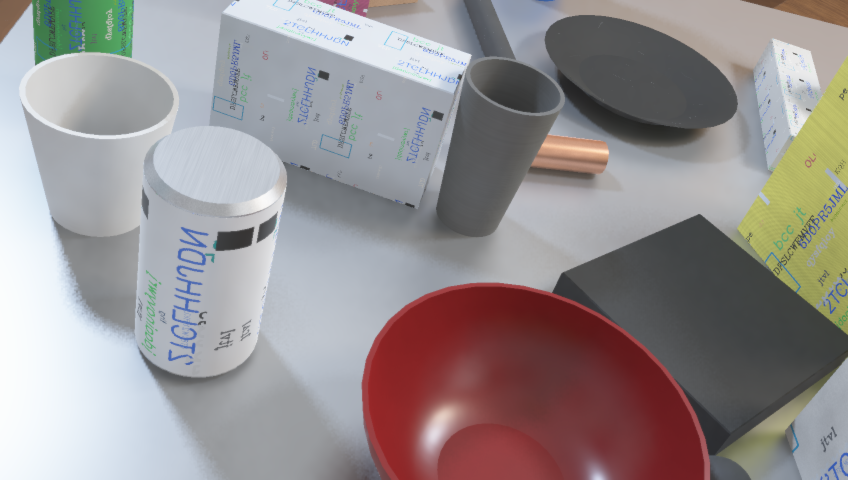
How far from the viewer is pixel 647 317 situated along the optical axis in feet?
1.837

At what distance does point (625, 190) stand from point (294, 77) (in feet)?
0.935

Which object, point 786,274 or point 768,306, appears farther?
point 786,274

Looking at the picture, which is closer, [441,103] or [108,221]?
[108,221]

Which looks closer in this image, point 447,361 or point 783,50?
point 447,361

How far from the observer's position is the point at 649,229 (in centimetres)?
67.5

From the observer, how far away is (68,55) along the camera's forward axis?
1.686 feet

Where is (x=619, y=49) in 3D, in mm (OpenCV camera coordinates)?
(194, -189, 879)

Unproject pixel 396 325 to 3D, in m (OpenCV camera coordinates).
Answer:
(-0.014, 0.044, 0.452)

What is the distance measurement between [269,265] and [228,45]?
19.8cm

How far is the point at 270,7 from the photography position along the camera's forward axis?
1.911ft

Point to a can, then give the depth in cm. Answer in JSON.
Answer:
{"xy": [205, 248], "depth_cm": 40.4}

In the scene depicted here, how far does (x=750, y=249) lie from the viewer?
68.9 cm

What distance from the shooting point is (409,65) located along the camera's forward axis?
572mm

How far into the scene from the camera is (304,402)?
1.560ft

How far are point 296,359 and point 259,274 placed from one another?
0.256 ft

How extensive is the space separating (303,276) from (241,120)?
134 millimetres

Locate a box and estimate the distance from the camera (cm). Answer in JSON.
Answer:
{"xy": [337, 93], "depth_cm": 57.9}

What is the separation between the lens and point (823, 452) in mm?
508
